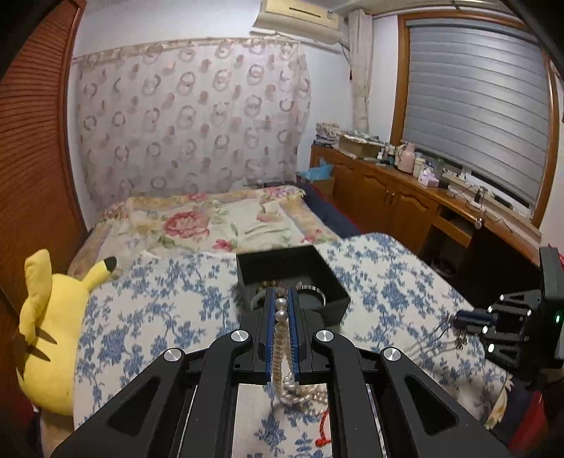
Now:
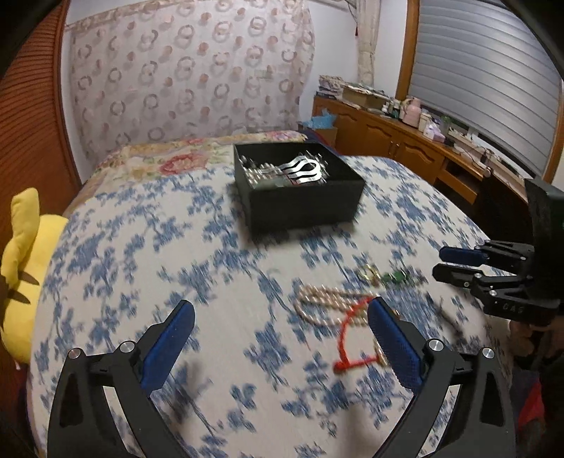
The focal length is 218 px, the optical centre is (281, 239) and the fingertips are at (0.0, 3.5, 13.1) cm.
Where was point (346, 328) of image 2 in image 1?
[326, 416]
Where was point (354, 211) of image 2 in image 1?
[342, 315]
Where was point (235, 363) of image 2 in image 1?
[248, 440]
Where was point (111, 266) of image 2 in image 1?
[142, 363]
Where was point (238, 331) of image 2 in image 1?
[249, 420]
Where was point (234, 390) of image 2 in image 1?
[249, 456]
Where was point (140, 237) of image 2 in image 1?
[162, 339]
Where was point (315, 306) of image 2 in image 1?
[304, 400]
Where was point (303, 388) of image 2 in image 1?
[294, 455]
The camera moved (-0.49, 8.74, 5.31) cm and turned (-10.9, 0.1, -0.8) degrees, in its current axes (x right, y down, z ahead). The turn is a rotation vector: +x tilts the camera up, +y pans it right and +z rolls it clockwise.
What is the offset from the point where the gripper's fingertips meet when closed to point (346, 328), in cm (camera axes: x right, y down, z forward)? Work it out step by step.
Same point in image 1: (326, 416)
Lens distortion: too large to triangulate
Estimated depth ~ 15.8 cm
Right of the camera ~ 5.1 cm
Down from the camera ~ 7.1 cm
From the fingertips = (right, down, depth) - fingertips = (5.1, 7.1, 15.8) - (0.0, 3.5, 13.1) = (5.1, 3.6, 2.7) cm
Is that point where the fingertips would close? no
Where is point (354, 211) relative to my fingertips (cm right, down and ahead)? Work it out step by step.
Same point in image 1: (342, 315)
Lens distortion: too large to triangulate
Estimated depth ~ 24.5 cm
Right of the camera ~ 8.6 cm
Down from the camera ~ -3.3 cm
From the fingertips = (right, down, depth) - fingertips = (8.6, -3.3, 24.5) - (0.0, 3.5, 13.1) = (8.6, -6.8, 11.4) cm
Is that point where the fingertips would close? no
